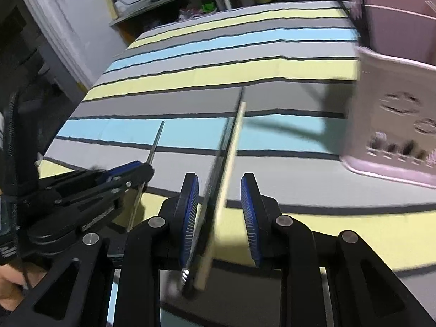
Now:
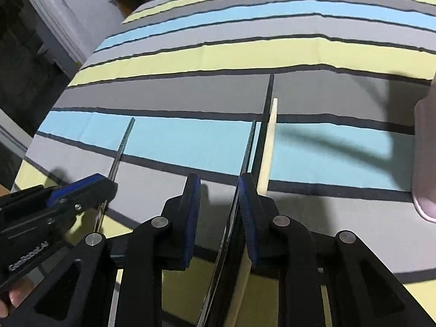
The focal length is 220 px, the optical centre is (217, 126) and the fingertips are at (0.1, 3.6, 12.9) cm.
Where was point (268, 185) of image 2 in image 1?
[236, 153]
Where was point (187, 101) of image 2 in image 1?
[183, 107]
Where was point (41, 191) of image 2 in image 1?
[87, 173]
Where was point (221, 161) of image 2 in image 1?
[205, 141]
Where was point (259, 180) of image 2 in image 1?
[229, 151]
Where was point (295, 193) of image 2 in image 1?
[253, 157]
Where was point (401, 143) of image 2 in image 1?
[332, 124]
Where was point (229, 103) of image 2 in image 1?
[212, 107]
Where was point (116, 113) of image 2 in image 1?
[130, 118]
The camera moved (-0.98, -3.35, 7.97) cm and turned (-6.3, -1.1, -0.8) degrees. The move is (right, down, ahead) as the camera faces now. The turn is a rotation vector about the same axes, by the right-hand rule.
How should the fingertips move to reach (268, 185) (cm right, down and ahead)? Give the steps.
Same point in image 1: (236, 153)
Lens distortion: small
With the camera's turn undone = (236, 153) rotated by (6.3, 1.1, 0.8) degrees = (240, 129)
Shift in y = 129 - 185 = -56 px
Pixels from centre = 129 - 126 = 3 px
Depth = (focal length * move down - pixels from centre * move ahead) / shift = (220 * (-3.35) - 3 * 7.97) / (-56) = (-737 - 23.91) / (-56) = -760.91 / (-56) = 13.6 cm
Right of the camera: about 3.3 cm
Down from the camera: about 3.9 cm
From the fingertips = (right, down, depth) - fingertips = (3.3, 3.9, 13.6) - (0.1, 3.6, 12.9) = (3.2, 0.3, 0.7) cm
Would the fingertips close on that exact spot? maybe
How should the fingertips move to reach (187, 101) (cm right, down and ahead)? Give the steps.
Same point in image 1: (183, 107)
Lens distortion: small
With the camera's turn undone = (183, 107) rotated by (6.3, 1.1, 0.8) degrees = (187, 82)
Shift in y = 82 - 101 = -19 px
Pixels from centre = 82 - 126 = -44 px
Depth = (focal length * move down - pixels from centre * move ahead) / shift = (220 * (-3.35) - (-44) * 7.97) / (-19) = (-737 - (-350.68)) / (-19) = -386.32 / (-19) = 20.3 cm
Right of the camera = (x - centre x) * depth / focal length = (187 - 217) * 20.3 / 220 = -2.8 cm
Down from the camera = (y - centre y) * depth / focal length = (101 - 126) * 20.3 / 220 = -2.3 cm
From the fingertips = (right, down, depth) - fingertips = (-2.8, -2.3, 20.3) - (0.1, 3.6, 12.9) = (-2.9, -5.9, 7.4) cm
Would the fingertips close on that exact spot? no
